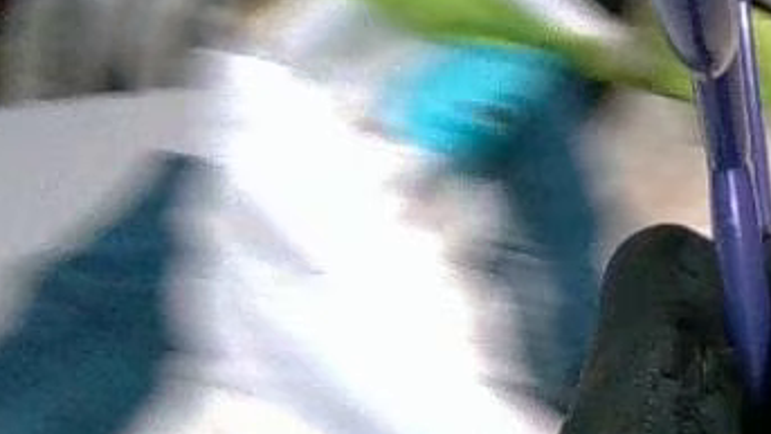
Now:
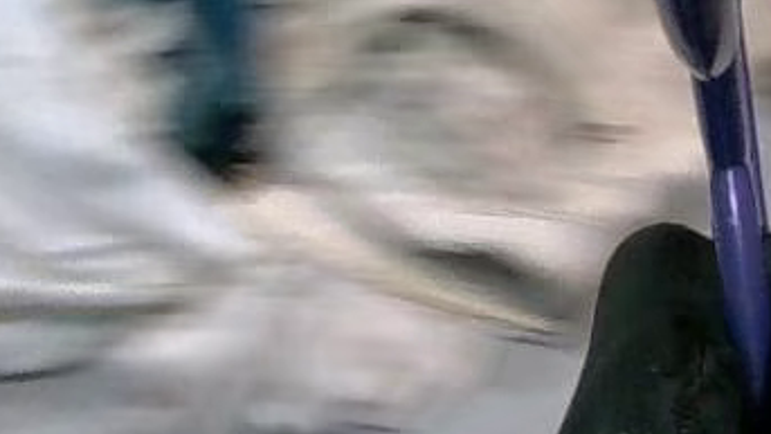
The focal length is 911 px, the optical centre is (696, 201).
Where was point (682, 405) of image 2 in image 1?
on the gripper
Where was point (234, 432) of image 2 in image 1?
out of view
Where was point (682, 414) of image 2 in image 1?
on the gripper
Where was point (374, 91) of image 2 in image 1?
hidden
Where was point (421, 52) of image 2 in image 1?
out of view
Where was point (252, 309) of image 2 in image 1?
out of view
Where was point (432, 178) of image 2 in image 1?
out of view
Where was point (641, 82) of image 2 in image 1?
out of view
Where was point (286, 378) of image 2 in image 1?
out of view
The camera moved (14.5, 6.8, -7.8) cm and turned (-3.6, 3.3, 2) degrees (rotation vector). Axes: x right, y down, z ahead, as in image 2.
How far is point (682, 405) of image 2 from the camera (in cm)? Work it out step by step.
In image 1: it moves with the camera, so can't triangulate
Depth ≈ 6.5 cm
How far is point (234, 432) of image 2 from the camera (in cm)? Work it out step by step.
In image 1: out of view, so can't triangulate
Depth ≈ 26.9 cm
